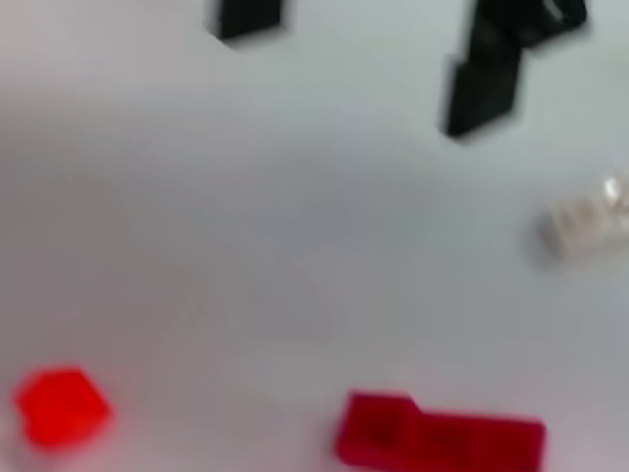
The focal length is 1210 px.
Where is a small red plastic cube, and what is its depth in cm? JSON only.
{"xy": [62, 409], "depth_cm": 28.4}
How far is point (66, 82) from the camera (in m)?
0.35
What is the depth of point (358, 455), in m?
0.29
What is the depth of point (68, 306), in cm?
31.5
